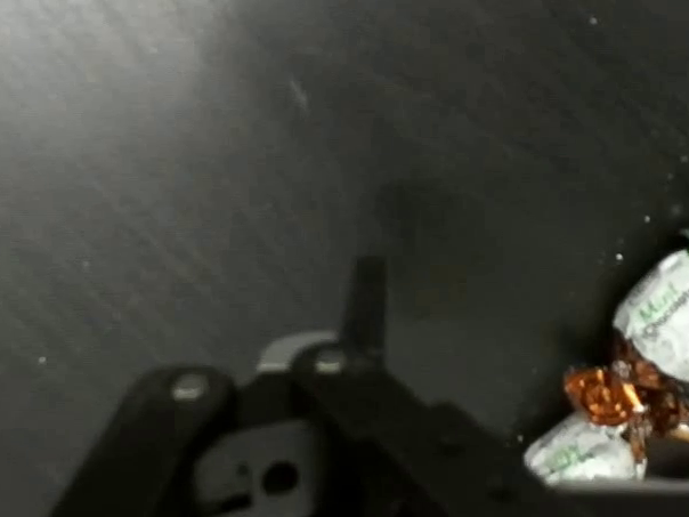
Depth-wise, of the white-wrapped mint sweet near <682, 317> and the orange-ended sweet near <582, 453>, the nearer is the white-wrapped mint sweet.
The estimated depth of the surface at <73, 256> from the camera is 18 centimetres.
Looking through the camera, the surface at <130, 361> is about 19 centimetres away.
